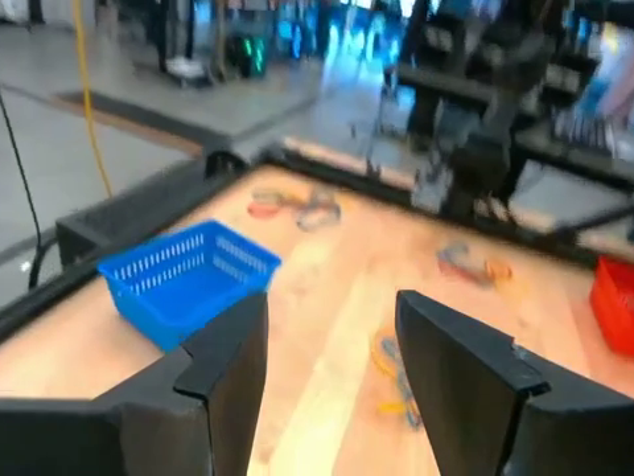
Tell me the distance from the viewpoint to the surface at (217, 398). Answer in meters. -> 0.061 meters
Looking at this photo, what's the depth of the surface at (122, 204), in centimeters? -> 110.2 centimeters
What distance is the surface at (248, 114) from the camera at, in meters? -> 3.902 meters
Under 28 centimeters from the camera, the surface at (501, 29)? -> no
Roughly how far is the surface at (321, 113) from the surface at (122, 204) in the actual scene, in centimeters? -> 355.1 centimeters
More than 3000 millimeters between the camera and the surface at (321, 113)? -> yes
